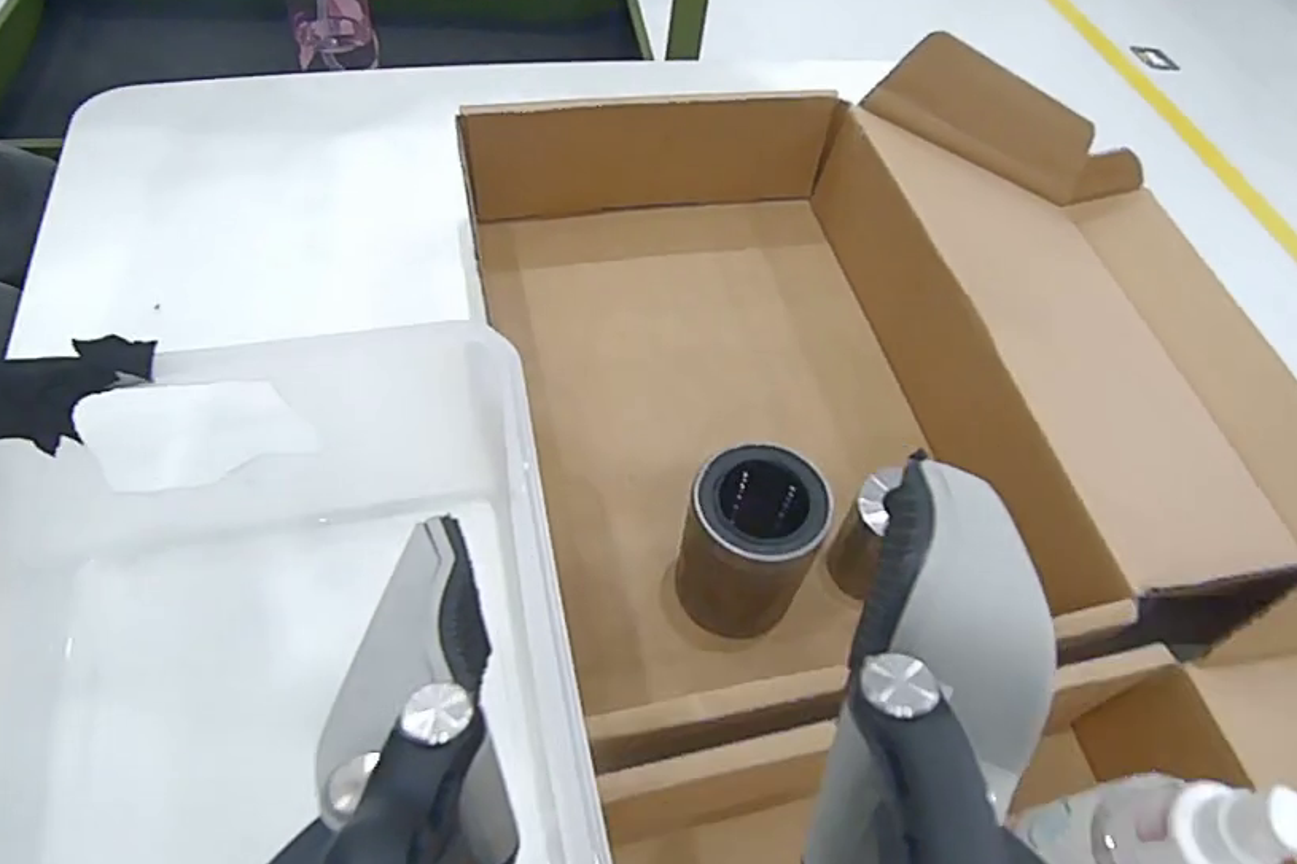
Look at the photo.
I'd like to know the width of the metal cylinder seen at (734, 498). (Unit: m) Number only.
0.047
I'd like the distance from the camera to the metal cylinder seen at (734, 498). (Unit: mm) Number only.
285
